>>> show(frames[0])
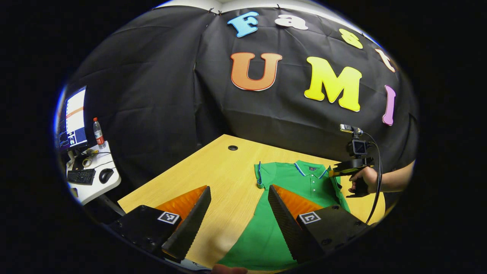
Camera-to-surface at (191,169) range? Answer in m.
Depth: 0.42 metres.
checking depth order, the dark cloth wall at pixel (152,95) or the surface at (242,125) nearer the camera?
The dark cloth wall at pixel (152,95).
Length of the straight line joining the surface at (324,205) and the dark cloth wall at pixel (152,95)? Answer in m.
Close to 0.90 metres.
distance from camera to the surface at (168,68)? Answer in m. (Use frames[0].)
0.46 metres or so.
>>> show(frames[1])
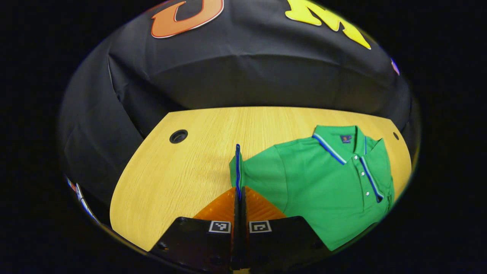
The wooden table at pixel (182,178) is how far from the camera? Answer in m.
Estimated at 0.18 metres.
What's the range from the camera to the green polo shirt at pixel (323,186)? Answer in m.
Somewhere near 0.15 metres.
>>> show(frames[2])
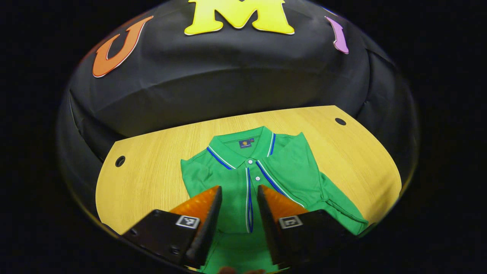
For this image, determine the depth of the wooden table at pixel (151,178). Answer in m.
It's roughly 0.21 metres from the lens.
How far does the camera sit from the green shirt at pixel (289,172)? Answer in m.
Roughly 0.21 metres.
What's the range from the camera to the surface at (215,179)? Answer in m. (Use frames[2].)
Approximately 0.22 metres.
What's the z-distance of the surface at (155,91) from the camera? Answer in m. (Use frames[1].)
Estimated at 0.32 metres.
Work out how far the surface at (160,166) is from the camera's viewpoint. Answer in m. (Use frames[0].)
I'd estimate 0.63 metres.
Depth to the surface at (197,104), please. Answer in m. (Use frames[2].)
Around 0.35 metres.
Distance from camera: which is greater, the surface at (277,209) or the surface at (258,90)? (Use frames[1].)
The surface at (258,90), it's more distant.
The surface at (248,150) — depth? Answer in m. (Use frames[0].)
Roughly 0.61 metres.
